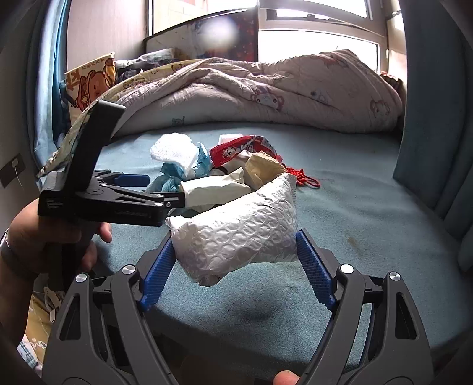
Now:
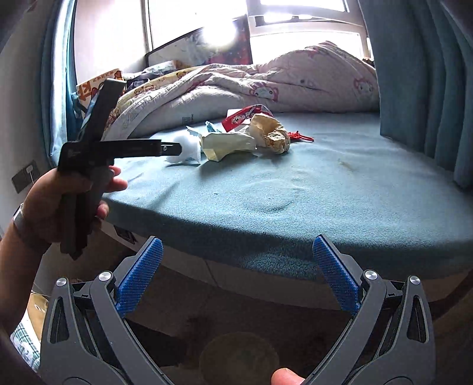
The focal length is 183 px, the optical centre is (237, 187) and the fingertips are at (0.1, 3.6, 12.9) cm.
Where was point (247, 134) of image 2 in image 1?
[241, 183]
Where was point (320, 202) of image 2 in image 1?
[313, 308]
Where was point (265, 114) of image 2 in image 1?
[266, 153]
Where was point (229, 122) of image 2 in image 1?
[220, 155]
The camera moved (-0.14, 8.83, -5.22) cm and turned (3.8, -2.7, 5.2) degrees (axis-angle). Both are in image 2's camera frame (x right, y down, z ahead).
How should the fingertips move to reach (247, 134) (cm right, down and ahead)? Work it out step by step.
Match in image 1: (241, 183)
Lens distortion: small
Corrected for the turn = (241, 183) rotated by (-3.8, 2.7, -5.2) degrees = (250, 194)
Parallax in y = 194 − 134 = 60 px
Pixels from centre = 194 − 187 = 7 px
Depth = (focal length × move down − pixels from centre × move ahead) ÷ parallax = (183 × 8.83 − 7 × (-5.22)) ÷ 60 = (1615.89 − (-36.54)) ÷ 60 = 1652.43 ÷ 60 = 27.5 cm
Right of the camera ≈ 1.6 cm
Down from the camera ≈ -8.2 cm
From the fingertips = (right, down, depth) − fingertips = (1.6, -8.2, 27.5) − (0.1, 3.6, 12.9) = (1.5, -11.8, 14.6) cm
Would the fingertips close on that exact spot? no
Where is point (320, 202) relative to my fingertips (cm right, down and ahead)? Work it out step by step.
Match in image 1: (313, 308)
Lens distortion: too large to triangulate
Depth ≈ 15.9 cm
Right of the camera ≈ 7.8 cm
Down from the camera ≈ 1.3 cm
From the fingertips = (right, down, depth) − fingertips = (7.8, 1.3, 15.9) − (0.1, 3.6, 12.9) = (7.7, -2.3, 3.0) cm
Would the fingertips close on that exact spot? no
